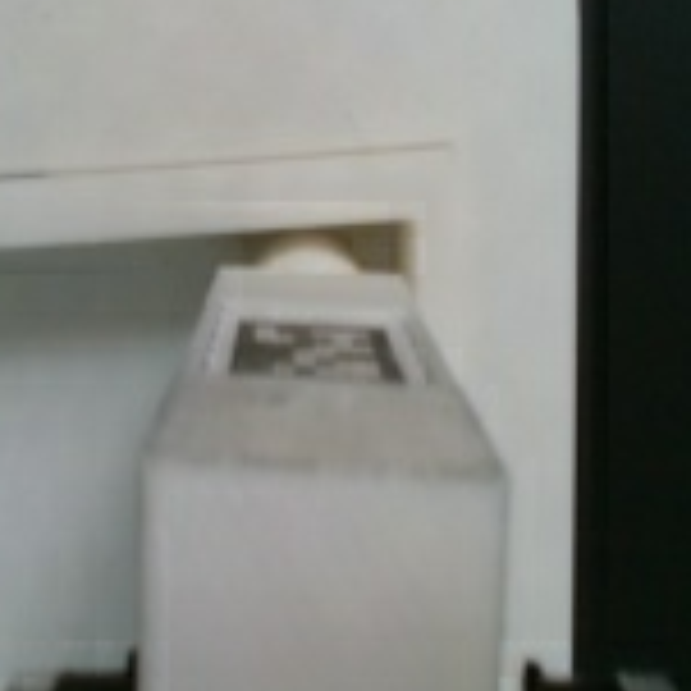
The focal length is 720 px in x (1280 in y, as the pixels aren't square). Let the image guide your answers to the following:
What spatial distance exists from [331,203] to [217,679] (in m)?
0.065

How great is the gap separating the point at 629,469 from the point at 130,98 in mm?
111

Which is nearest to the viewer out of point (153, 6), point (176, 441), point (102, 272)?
point (176, 441)

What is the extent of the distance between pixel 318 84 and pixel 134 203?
3.3 cm

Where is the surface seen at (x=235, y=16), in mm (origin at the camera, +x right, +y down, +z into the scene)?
(-18, -30, 117)

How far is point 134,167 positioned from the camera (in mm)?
118

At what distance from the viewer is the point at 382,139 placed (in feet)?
0.396

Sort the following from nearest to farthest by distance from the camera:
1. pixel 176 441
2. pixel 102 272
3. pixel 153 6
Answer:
pixel 176 441 → pixel 153 6 → pixel 102 272

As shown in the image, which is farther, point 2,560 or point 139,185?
point 2,560

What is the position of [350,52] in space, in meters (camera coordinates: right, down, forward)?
(0.001, -0.027, 0.119)

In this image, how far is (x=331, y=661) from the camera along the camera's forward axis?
2.60 inches

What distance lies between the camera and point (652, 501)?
0.528ft

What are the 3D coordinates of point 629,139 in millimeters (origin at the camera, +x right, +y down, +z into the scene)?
(57, -23, 152)

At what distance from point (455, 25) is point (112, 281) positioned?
0.074 metres

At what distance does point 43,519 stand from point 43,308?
0.026 metres

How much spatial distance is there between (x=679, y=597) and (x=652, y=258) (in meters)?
0.043

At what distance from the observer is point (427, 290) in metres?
0.124

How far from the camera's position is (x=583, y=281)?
0.155 m

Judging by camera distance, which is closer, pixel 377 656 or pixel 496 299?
pixel 377 656

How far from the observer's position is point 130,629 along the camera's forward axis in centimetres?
15.3

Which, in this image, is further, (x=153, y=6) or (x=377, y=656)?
(x=153, y=6)

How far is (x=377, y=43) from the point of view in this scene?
0.119 meters

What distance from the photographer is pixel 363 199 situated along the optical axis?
12.2cm
